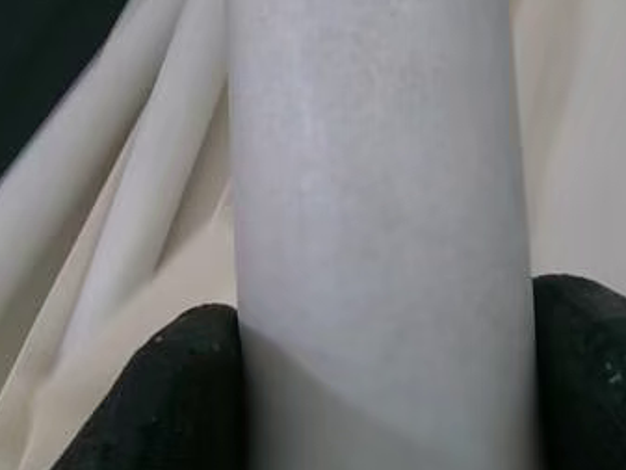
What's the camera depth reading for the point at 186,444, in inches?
Looks like 2.7 inches.
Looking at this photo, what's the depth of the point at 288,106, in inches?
Roughly 3.4 inches.
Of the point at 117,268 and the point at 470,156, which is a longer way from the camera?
The farther one is the point at 117,268.
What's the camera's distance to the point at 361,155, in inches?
Depth: 3.2 inches.
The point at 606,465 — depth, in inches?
Close to 2.7 inches.
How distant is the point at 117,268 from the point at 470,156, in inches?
It comes to 10.3 inches.
